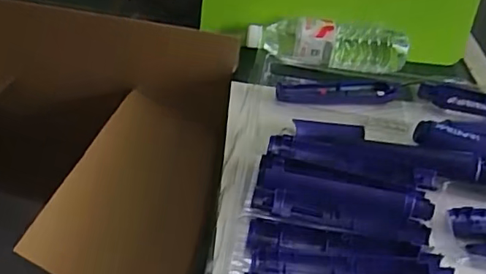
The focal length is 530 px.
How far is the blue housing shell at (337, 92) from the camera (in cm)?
72.7
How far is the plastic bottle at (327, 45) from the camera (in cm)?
79.9
